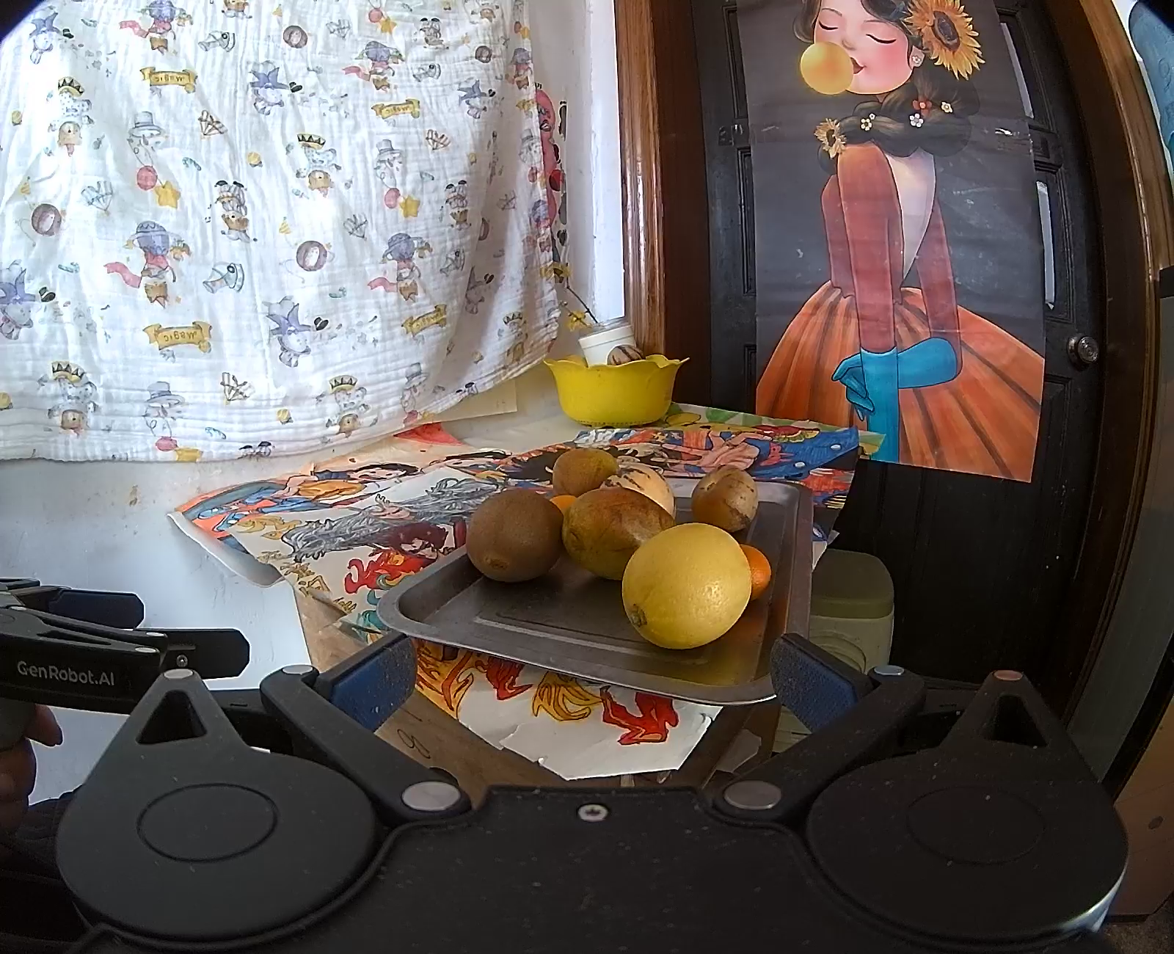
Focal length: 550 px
The direction the girl must move sideways to be horizontally centred in the image is left.
toward the metal tray located at (564, 621), the camera-relative depth direction for the girl: closer
To reach the metal tray located at (564, 621), the girl would have to move horizontally in the image, toward the left.
